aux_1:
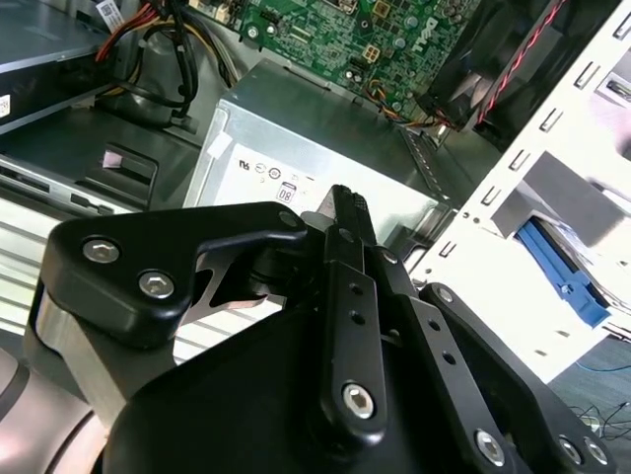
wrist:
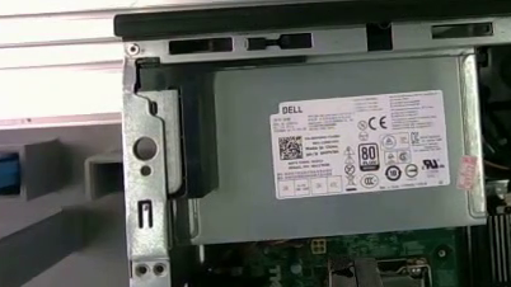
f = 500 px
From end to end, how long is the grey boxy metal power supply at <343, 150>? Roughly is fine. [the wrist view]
114 mm
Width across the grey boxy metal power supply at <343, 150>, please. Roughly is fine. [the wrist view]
75 mm
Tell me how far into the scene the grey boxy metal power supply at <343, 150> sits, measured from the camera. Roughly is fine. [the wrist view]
221 mm
